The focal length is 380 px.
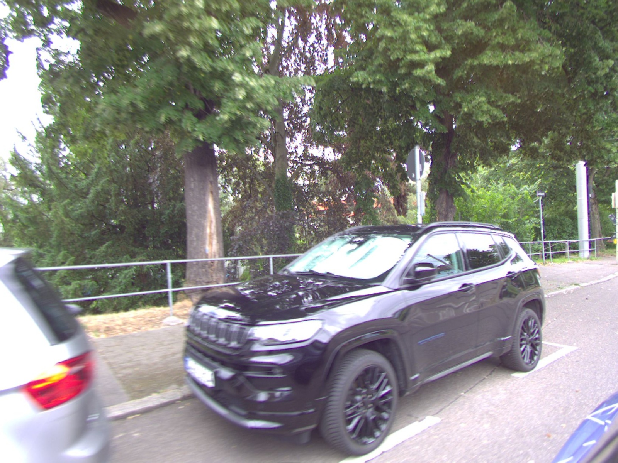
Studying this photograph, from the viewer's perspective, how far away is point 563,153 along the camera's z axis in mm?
13386

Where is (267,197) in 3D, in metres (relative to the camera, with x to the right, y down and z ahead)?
(-1.81, -1.42, 16.65)

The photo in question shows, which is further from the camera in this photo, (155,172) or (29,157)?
(29,157)

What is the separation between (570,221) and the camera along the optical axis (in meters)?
22.8

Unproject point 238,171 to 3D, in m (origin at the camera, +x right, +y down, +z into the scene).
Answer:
(-3.31, -2.72, 17.76)

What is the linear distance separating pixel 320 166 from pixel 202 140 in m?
9.27

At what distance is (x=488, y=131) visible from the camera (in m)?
10.9

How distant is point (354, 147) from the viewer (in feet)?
45.8

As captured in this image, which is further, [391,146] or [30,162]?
[30,162]

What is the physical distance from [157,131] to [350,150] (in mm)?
8422

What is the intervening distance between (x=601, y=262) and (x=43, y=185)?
24099 millimetres

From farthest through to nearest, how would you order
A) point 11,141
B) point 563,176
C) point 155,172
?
point 563,176, point 11,141, point 155,172

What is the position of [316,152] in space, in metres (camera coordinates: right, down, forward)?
(0.36, -3.58, 18.06)

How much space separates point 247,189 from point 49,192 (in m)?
8.26

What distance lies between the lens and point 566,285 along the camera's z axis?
1045 centimetres

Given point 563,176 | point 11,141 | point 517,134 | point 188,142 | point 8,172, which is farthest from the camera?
point 563,176

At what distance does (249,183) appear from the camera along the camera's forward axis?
1619cm

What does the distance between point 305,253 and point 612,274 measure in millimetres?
13404

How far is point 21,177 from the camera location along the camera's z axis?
48.9ft

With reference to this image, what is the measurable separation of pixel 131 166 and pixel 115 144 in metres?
1.76

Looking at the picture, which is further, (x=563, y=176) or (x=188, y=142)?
(x=563, y=176)

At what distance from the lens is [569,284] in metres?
10.6

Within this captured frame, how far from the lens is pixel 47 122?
376 inches
